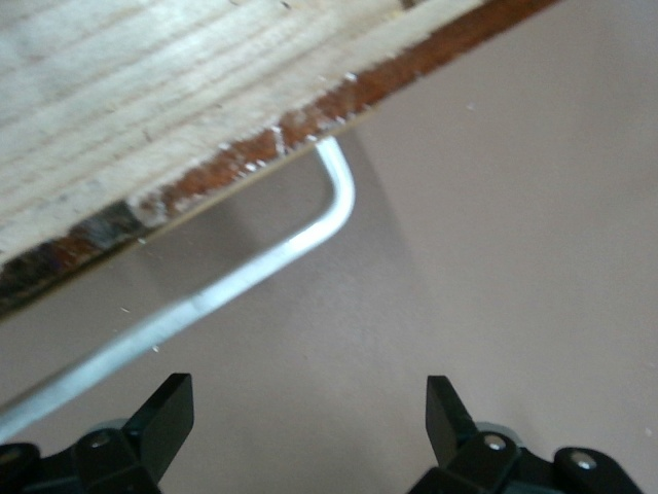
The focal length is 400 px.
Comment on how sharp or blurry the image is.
The image is rather soft and slightly blurry overall.
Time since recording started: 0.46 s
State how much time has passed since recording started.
0.46 s have passed since recording started.
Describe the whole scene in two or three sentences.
A pale wooden board with a worn, dark reddish-brown edge fills the upper left, and a bent silver metal bar extends from beneath it towards the lower left. Two black gripper fingers with visible screws reach in from the bottom. The background is a plain greyish-beige surface with a few small light specks.
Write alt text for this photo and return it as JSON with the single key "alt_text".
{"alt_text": "Two black gripper fingers below a bent silver metal bar and the worn edge of a wooden board, against a plain greyish-beige surface."}
Estimate the camera's range to the handle seen at 258,262.
I'd say 28 cm.
